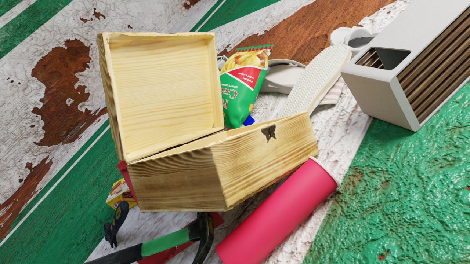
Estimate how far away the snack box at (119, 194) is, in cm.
100.2
